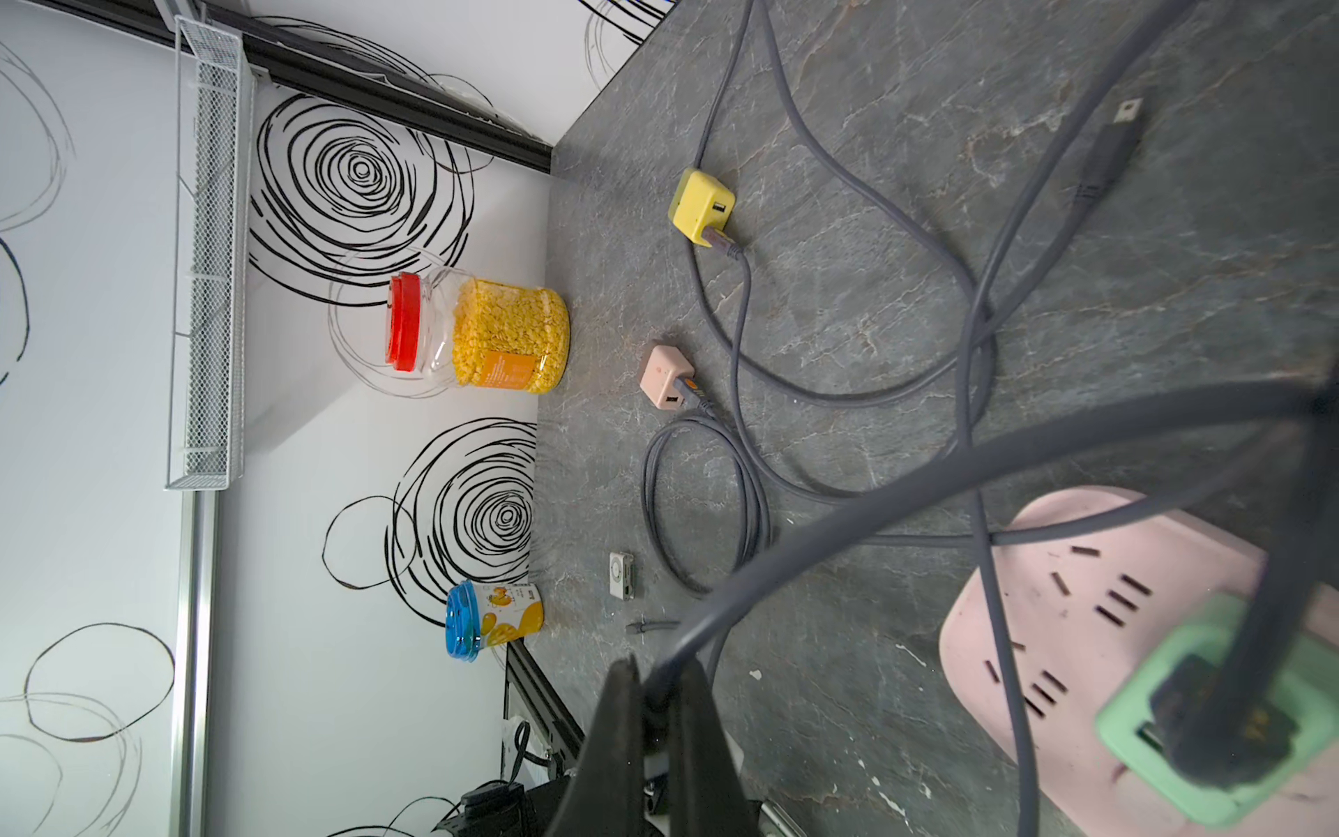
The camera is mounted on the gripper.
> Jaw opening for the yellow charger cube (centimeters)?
Around 4.7 centimetres.
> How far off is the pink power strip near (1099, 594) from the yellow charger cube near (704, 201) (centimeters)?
Around 30.4 centimetres.
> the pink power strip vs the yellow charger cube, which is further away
The yellow charger cube.
